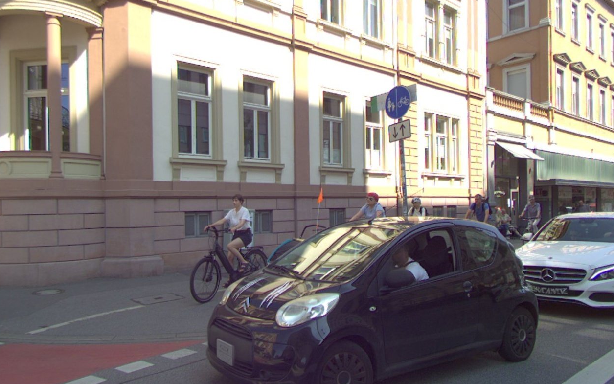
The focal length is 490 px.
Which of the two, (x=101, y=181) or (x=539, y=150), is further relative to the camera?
(x=539, y=150)

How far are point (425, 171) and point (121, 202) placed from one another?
11634 mm

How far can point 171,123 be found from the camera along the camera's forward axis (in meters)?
10.8

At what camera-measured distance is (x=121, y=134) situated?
10007 mm

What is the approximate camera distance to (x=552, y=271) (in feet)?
24.2

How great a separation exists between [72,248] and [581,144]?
2965cm

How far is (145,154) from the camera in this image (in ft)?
33.6

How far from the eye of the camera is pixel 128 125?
10.0 metres

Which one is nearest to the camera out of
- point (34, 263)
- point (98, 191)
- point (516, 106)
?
point (34, 263)

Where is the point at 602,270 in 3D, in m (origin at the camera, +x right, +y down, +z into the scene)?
(4.04, 1.05, 7.07)

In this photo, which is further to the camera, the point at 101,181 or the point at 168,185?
the point at 168,185

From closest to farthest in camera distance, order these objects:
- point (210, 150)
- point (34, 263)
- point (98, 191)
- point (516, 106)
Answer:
point (34, 263) < point (98, 191) < point (210, 150) < point (516, 106)

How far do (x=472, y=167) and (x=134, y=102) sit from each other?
48.9 ft

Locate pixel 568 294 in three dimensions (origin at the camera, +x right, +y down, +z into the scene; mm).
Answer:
(3653, 1393, 7188)

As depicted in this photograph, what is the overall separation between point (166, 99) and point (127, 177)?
6.46 ft

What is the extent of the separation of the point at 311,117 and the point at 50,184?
7466 millimetres

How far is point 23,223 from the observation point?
885 cm

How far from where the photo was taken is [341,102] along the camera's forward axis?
1533cm

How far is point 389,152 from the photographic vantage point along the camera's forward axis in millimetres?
16773

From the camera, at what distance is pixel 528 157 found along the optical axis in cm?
2469

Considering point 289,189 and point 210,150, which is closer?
point 210,150

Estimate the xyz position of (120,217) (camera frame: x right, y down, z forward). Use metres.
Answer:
(-3.94, 0.53, 9.94)

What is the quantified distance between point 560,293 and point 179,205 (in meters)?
7.54
